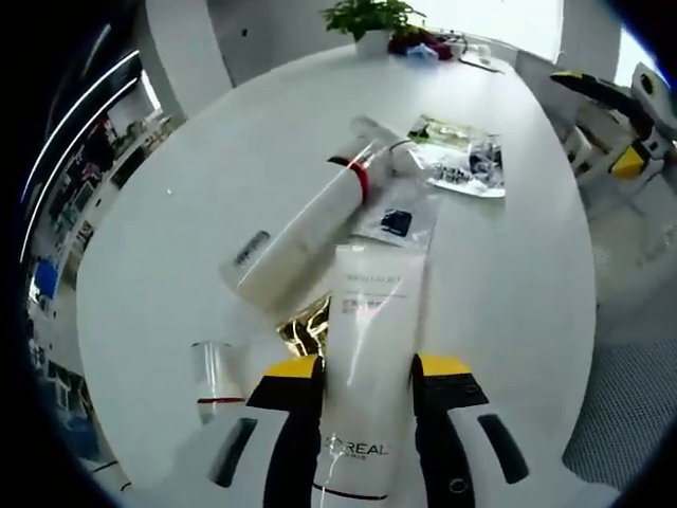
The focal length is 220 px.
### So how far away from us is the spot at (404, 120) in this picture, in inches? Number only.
10.4

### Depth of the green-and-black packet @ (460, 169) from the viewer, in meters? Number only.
0.196

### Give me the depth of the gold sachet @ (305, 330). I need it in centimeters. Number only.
14.1

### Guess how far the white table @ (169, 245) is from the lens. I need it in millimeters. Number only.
201

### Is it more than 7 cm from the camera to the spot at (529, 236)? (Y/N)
Y

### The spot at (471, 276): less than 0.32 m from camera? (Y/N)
Y

